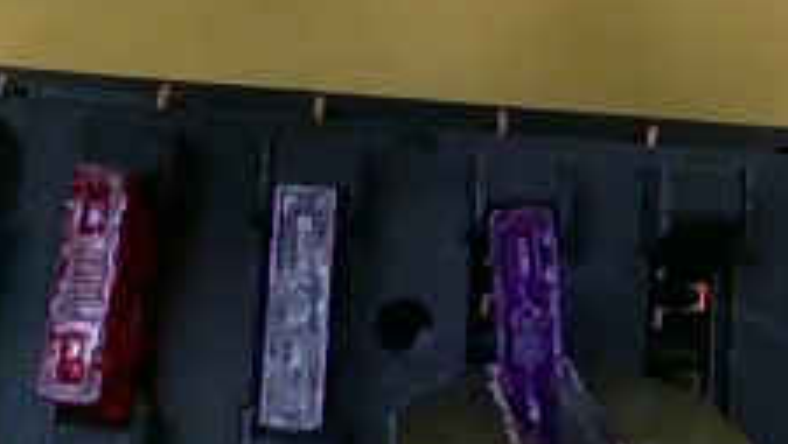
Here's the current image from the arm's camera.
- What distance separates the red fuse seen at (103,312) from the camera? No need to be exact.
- Its depth is about 0.11 metres.
